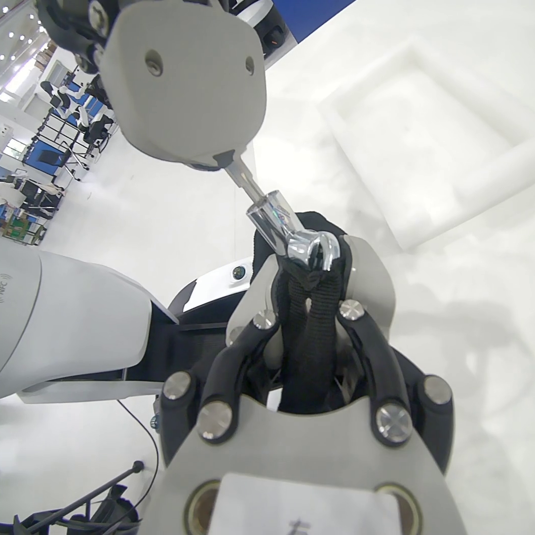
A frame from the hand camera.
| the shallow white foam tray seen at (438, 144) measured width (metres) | 0.16 |
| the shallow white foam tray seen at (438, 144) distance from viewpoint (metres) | 0.27 |
